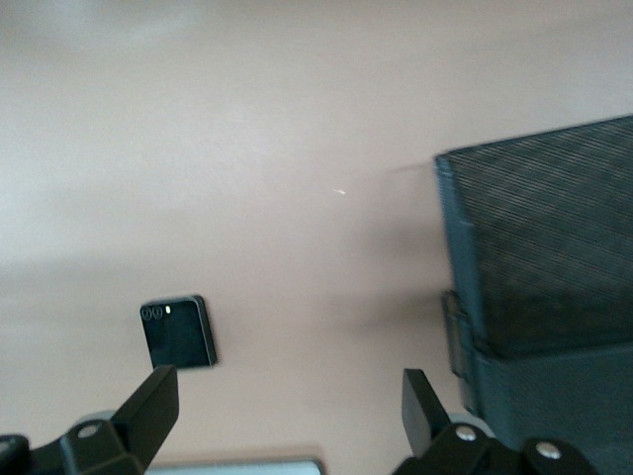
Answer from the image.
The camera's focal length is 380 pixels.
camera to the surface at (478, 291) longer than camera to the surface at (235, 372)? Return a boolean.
False
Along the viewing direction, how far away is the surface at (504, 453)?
I'd say 4in.
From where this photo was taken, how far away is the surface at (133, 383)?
Roughly 18in.
